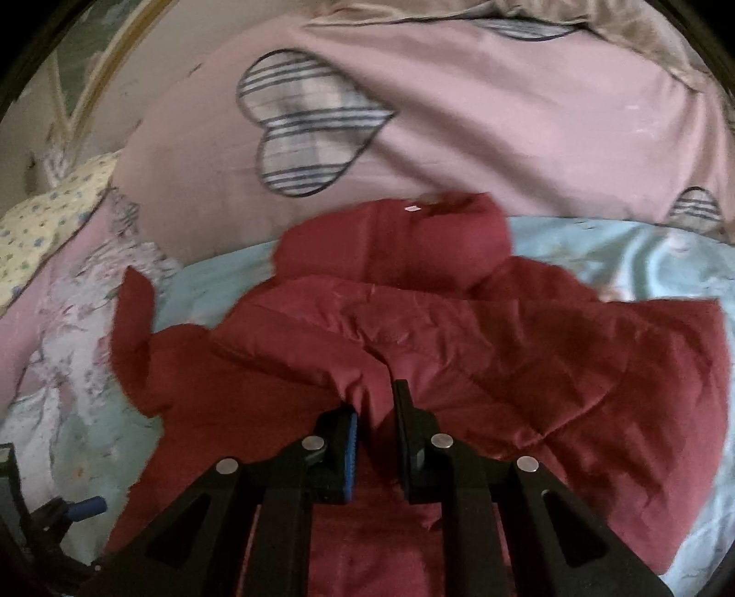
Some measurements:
1. What is the depth value of the surface at <249, 111>? A rough figure will do.
11 inches
2. What is the depth value of the surface at <459, 135>? A rough figure will do.
10 inches
3. What is the depth value of the surface at <278, 165>? A rough figure will do.
13 inches
4. What is the depth value of the surface at <575, 236>? A rough figure will do.
11 inches
5. What is the depth value of the surface at <182, 422>? A rough figure will do.
9 inches
6. What is the depth value of the surface at <291, 82>? A rough figure will do.
9 inches
7. Checking: how far is the surface at <514, 312> from my camera right now? A rough figure will do.
7 inches
8. How far is the surface at <249, 111> away from the surface at <575, 236>? A rough figure will do.
17 inches
